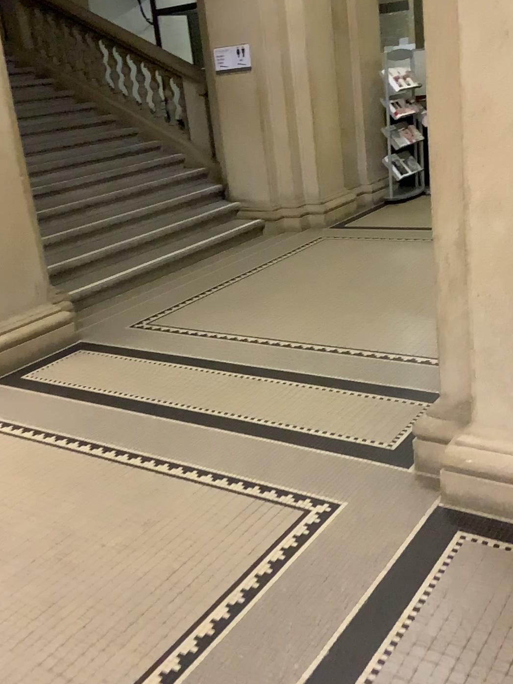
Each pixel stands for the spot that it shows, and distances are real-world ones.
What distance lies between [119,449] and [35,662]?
135 centimetres

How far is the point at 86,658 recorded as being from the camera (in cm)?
234

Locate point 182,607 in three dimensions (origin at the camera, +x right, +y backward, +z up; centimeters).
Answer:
(-23, -250, -83)

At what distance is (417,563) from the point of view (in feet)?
8.49

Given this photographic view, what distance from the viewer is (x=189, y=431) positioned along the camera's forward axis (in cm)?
374

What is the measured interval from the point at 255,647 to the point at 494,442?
3.69ft

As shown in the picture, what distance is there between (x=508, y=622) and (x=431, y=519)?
1.91 feet

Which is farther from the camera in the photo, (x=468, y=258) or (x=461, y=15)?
(x=468, y=258)

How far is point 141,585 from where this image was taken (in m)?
2.64

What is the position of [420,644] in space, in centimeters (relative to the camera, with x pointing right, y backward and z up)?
(46, -224, -85)

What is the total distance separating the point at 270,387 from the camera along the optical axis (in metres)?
4.15

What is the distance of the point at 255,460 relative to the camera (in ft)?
11.1

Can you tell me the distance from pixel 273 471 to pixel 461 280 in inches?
44.3

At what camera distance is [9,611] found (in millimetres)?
2592

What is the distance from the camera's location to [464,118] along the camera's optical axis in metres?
2.53

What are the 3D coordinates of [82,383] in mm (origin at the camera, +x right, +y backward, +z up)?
(-988, -4456, -234)

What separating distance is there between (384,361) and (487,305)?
1.60 metres

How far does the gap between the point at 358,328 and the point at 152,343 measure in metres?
1.32

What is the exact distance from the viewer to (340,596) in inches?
97.0
